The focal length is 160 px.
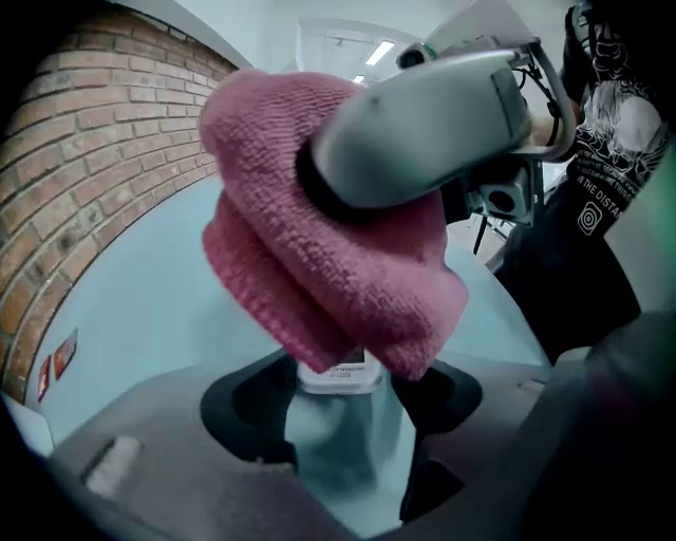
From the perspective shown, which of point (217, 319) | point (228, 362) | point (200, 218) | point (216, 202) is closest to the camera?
point (228, 362)

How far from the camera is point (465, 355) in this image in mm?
103

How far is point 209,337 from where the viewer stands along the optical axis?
0.324 ft

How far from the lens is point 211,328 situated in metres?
0.10

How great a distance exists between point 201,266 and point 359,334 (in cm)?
20.3

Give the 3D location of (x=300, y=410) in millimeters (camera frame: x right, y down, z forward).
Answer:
(-25, 87, 75)

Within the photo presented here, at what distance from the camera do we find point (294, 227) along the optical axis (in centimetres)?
3.9

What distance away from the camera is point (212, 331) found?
0.10m

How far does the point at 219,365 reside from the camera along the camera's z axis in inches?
3.37

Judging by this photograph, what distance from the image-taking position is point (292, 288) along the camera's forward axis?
50mm

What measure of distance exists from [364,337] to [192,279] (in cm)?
19.4

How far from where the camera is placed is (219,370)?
0.08m

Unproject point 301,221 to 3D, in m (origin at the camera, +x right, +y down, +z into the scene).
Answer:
(-0.010, -0.011, 0.039)

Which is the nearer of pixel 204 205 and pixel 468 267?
pixel 468 267

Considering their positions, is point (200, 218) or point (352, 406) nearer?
point (352, 406)

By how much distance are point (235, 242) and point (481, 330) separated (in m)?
0.20

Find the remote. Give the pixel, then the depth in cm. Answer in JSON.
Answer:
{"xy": [339, 372], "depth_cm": 6.4}

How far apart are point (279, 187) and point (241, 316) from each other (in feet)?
0.40
